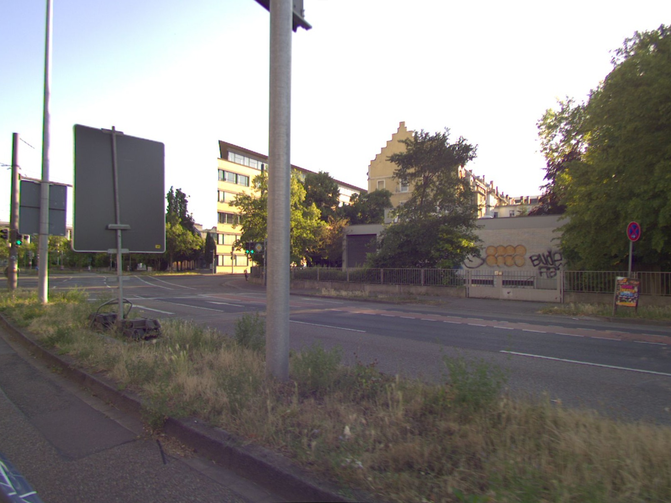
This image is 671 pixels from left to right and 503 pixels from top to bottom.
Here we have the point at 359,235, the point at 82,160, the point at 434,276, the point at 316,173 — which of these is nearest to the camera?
the point at 82,160

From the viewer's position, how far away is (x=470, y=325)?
11.3 m

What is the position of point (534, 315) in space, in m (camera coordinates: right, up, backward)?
(6.84, -2.15, -14.57)

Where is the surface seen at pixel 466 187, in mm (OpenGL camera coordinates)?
(7200, 3404, -23119)

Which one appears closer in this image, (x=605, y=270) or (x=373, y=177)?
(x=605, y=270)

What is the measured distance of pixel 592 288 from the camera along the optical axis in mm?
18750

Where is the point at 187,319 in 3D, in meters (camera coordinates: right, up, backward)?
(-4.08, -1.81, -11.45)

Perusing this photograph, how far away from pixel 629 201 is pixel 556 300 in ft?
15.2

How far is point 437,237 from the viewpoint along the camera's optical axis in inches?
858

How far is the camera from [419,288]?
70.6ft

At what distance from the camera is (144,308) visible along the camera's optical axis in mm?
15424

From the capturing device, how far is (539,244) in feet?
98.2

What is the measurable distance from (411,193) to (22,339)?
69.8 feet

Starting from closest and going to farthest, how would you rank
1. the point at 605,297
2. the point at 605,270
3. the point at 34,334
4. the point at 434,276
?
the point at 34,334, the point at 605,297, the point at 605,270, the point at 434,276

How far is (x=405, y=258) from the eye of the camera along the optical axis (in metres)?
22.2

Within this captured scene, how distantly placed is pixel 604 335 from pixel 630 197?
7.97 m

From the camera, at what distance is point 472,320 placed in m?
12.4

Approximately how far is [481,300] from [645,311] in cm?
699

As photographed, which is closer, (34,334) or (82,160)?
(82,160)

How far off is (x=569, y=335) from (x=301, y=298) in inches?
602

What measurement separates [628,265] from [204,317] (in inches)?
732

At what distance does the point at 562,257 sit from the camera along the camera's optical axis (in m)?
29.1
